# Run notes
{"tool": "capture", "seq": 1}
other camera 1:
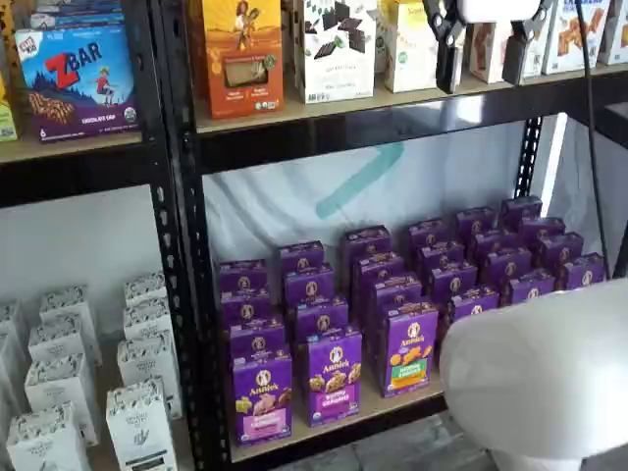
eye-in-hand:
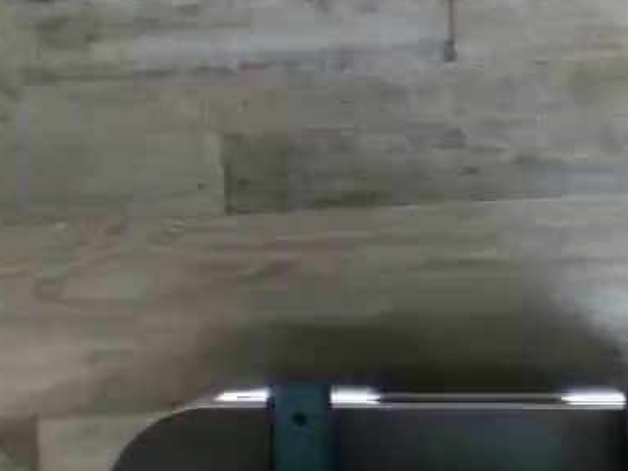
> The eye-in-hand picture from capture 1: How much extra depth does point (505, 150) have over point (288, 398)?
13.3 inches
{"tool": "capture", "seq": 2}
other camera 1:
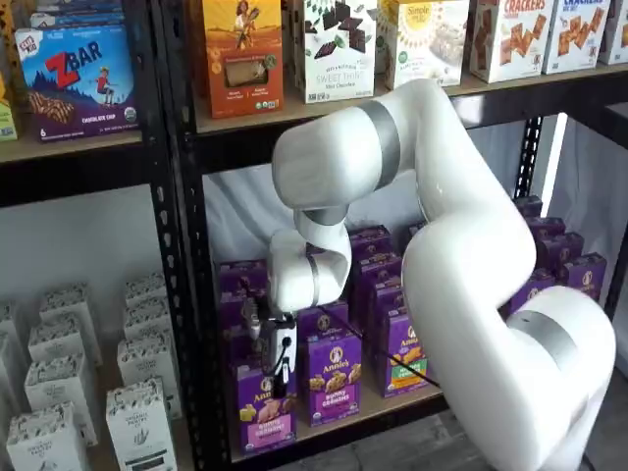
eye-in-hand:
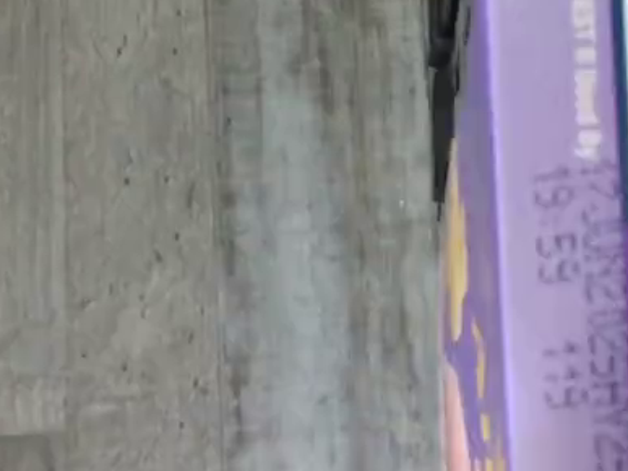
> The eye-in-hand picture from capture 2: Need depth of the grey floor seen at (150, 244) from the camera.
15.1 inches
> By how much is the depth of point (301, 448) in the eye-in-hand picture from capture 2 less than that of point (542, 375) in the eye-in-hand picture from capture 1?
23.3 inches
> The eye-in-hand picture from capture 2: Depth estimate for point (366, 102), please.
15.3 inches
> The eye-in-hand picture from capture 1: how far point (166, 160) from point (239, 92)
4.0 inches
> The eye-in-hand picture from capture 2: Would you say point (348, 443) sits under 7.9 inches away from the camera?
no
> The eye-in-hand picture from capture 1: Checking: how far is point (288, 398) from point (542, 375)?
16.0 inches
